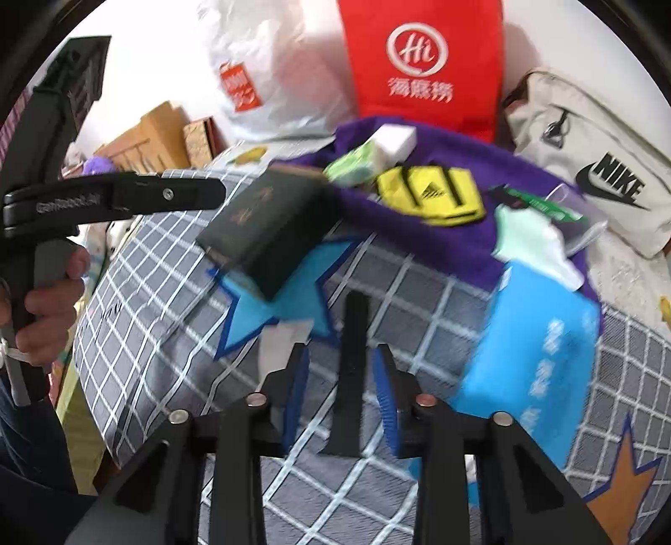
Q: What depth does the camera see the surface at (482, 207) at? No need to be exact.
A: 23 cm
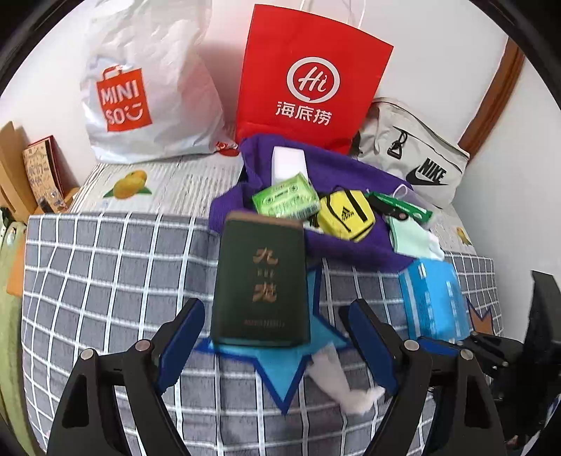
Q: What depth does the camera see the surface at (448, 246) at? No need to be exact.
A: 37 cm
